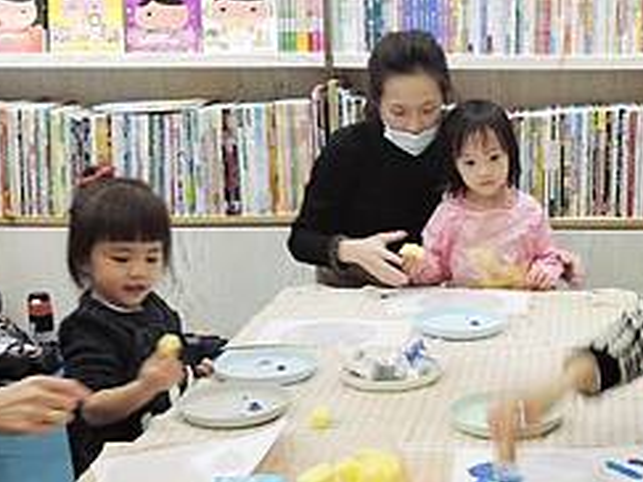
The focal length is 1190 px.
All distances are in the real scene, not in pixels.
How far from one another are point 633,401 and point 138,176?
230 cm

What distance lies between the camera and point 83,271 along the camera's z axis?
7.73ft

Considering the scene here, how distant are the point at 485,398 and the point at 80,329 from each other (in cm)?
80

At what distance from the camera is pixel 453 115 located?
2918mm

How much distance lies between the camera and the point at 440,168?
305 centimetres

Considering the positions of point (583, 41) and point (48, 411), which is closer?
point (48, 411)

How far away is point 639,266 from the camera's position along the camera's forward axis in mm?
3617

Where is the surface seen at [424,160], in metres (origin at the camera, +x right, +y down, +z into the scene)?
(0.26, -0.20, 3.05)

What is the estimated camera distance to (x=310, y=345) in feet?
7.45

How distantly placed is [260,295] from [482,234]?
1.12 metres

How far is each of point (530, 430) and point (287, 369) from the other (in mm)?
508

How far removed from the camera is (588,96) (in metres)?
3.82

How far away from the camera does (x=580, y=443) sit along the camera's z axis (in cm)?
172

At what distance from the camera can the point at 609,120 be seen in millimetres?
3598

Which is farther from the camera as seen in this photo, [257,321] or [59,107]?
[59,107]

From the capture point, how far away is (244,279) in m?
3.84

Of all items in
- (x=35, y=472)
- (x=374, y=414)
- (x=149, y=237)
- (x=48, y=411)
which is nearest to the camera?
(x=48, y=411)

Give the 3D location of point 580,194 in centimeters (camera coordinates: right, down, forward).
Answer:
(80, -14, 366)

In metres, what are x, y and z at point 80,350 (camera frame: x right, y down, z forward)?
(-0.43, 0.20, 2.21)

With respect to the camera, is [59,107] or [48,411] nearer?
[48,411]

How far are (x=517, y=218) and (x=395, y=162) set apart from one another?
0.36m

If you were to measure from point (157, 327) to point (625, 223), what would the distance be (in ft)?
5.94

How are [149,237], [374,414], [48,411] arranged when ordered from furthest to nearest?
[149,237] > [374,414] > [48,411]
